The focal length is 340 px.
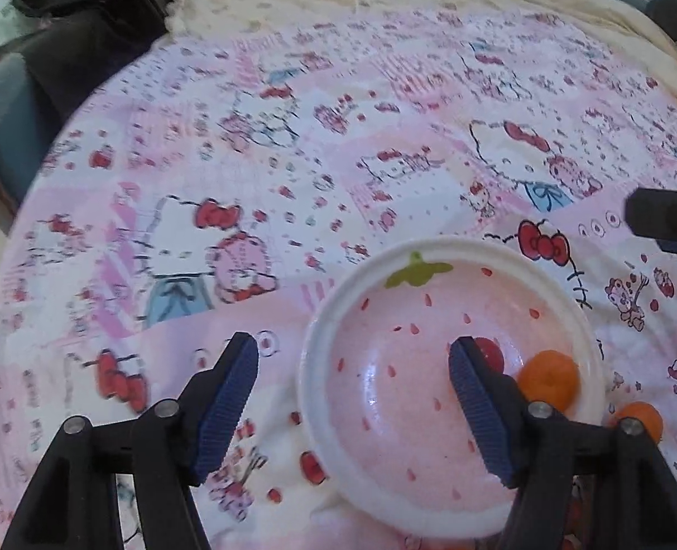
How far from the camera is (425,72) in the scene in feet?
1.275

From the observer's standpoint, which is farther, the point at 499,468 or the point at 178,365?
the point at 178,365

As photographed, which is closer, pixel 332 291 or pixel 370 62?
pixel 332 291

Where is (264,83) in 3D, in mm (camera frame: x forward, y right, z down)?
(403, -103, -255)

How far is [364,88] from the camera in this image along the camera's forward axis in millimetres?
377

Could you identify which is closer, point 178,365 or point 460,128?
point 178,365

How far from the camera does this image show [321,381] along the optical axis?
194 millimetres

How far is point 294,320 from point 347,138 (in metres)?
0.205

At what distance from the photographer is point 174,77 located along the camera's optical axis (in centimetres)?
40.6

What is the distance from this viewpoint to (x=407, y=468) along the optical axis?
17.7cm

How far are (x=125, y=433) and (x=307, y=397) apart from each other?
0.125 metres

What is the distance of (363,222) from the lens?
259 mm

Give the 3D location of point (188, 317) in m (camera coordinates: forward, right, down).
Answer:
(0.211, -0.099, 0.029)

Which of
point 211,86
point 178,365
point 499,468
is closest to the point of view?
point 499,468

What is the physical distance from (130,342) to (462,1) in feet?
3.538

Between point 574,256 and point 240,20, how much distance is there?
34.18 inches

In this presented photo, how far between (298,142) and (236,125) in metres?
0.081

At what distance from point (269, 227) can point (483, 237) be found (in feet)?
0.535

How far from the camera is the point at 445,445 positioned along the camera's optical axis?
0.607ft

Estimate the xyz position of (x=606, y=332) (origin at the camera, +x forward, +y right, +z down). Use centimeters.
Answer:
(20.2, 20.5, 4.9)

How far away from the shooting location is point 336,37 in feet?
1.651

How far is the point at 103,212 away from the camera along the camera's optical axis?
252 millimetres

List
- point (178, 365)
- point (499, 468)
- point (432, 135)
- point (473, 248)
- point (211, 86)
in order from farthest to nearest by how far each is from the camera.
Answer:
1. point (211, 86)
2. point (432, 135)
3. point (473, 248)
4. point (178, 365)
5. point (499, 468)
